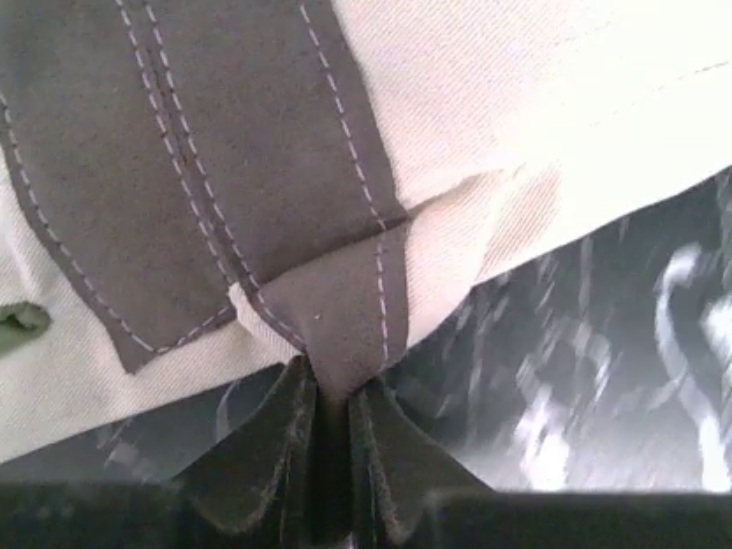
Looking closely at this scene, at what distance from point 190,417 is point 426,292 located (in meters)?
0.068

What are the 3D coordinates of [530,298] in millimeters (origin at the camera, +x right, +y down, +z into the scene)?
(35, 5, 150)

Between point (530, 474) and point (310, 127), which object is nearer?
point (310, 127)

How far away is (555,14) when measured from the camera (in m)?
0.129

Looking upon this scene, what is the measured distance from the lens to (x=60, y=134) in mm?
141

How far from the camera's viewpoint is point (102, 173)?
5.57 inches

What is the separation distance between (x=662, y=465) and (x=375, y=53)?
10.7 cm

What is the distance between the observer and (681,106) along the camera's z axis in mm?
133

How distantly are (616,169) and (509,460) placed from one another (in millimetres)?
67

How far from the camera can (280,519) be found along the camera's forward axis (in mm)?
64

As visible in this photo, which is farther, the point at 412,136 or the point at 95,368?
the point at 95,368

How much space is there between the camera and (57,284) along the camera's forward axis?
0.496 feet

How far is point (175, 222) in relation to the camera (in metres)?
0.142

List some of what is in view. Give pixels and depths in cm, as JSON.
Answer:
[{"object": "glove", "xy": [491, 36], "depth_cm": 12.9}]

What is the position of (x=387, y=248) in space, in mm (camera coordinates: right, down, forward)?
(4, -5, 133)

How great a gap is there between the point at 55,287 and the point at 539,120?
0.109 m

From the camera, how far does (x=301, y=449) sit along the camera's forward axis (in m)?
0.096
